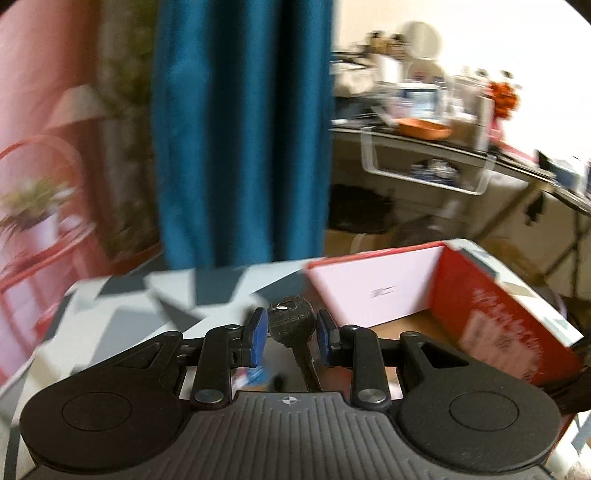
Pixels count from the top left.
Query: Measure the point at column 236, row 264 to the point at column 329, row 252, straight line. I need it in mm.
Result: approx 480 millimeters
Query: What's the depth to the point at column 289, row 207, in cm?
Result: Roughly 53.9 centimeters.
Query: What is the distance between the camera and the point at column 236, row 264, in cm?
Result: Somewhere near 53.0 centimeters.
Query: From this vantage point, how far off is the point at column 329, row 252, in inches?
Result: Somewhere near 37.3 inches.
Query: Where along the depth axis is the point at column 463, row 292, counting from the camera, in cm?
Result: I'd estimate 32.3 centimeters.
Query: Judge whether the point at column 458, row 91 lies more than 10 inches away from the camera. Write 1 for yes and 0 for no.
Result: 1
